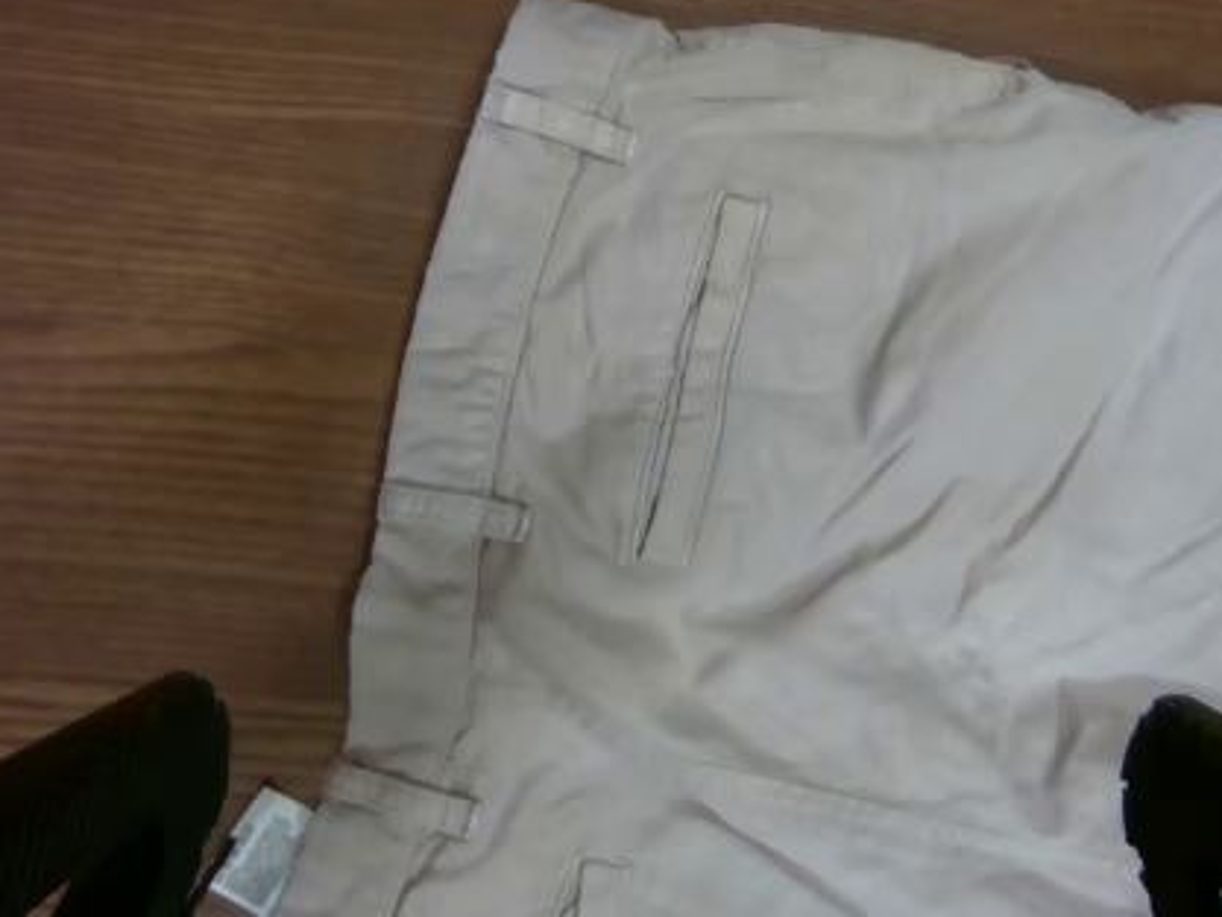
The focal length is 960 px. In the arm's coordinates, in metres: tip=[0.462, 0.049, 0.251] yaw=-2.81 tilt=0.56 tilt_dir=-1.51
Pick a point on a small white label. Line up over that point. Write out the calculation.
Small white label: at (273, 824)
Spot straight below the gripper: (562, 538)
Gap right in the picture ≈ -0.098 m
Gap up in the picture ≈ -0.100 m
Picture right, in the arm's axes = (cos(yaw), sin(yaw)) = (cos(-2.81), sin(-2.81)) = (-0.946, -0.326)
Picture up, in the arm's axes = (-sin(yaw), cos(yaw)) = (0.326, -0.946)
Move = gap right × picture right + gap up × picture up = -0.098 × (-0.946, -0.326) + (-0.100) × (0.326, -0.946) = (0.060, 0.127) m
Goal = tip + move = (0.462, 0.049) + (0.060, 0.127) = (0.522, 0.176) m
Length of the move = √(0.060² + 0.127²) = 0.140 m
Already lined up (within 0.02 m)? 0.140 ≥ 0.02, so no
